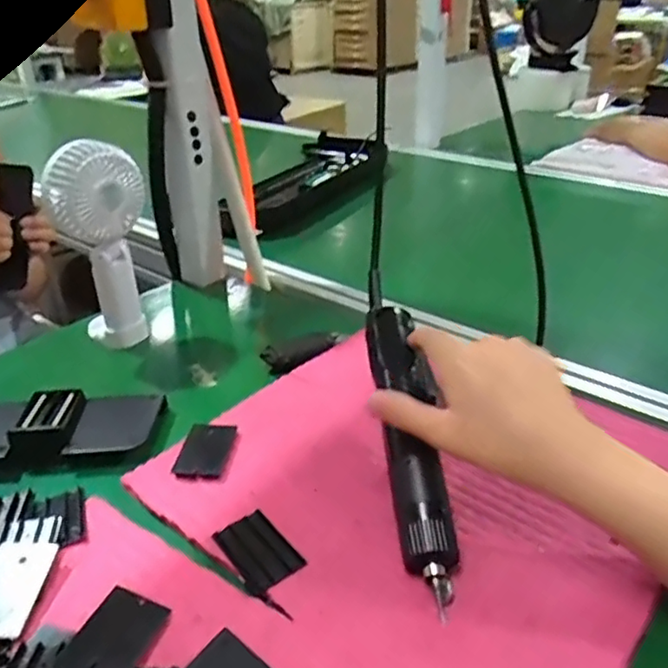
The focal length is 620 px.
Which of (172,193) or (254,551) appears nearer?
(254,551)

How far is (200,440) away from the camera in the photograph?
474mm

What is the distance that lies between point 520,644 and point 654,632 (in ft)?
0.25

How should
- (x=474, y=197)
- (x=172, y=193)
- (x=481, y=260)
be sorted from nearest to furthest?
(x=172, y=193) < (x=474, y=197) < (x=481, y=260)

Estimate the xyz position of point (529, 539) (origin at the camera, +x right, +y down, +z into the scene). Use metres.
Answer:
(0.124, 0.130, 0.390)

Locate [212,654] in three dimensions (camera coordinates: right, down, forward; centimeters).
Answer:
(-6.0, 16.0, 30.8)

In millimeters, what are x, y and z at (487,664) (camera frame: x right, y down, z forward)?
(79, 171, 318)

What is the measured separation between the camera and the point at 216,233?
722mm

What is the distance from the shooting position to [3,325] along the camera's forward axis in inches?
37.54

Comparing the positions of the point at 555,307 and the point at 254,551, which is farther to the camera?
the point at 555,307

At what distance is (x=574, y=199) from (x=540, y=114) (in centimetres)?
69.3

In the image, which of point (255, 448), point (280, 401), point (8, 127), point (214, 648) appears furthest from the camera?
point (8, 127)

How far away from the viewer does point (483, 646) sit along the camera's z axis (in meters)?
0.33

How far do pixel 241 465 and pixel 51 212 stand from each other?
0.28 metres

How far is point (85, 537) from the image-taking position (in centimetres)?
39.3

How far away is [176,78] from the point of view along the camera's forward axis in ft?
2.05

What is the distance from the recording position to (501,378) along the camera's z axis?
1.170 ft

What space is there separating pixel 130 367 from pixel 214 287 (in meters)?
0.20

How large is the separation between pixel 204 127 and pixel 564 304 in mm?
841

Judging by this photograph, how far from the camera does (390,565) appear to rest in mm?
370

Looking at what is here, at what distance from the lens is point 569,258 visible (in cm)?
117.2

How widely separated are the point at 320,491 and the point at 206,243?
38.5 centimetres

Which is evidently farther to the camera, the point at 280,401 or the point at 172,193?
the point at 172,193
